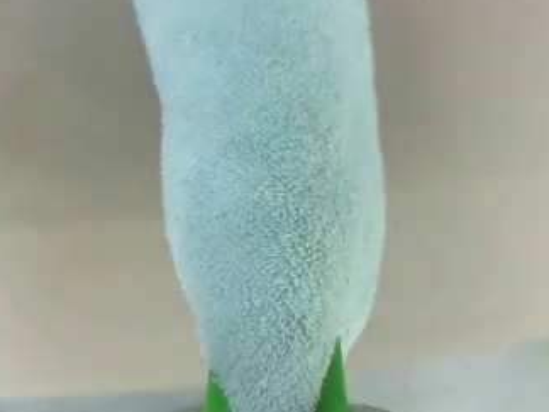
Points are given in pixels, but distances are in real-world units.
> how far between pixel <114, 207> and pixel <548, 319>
0.26 m
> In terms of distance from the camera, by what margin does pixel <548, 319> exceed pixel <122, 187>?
0.05 m
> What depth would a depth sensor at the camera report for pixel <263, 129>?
0.15 m
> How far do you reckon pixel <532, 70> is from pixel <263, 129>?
0.19 m
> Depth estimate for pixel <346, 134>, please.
0.16 m
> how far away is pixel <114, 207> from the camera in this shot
0.30 m
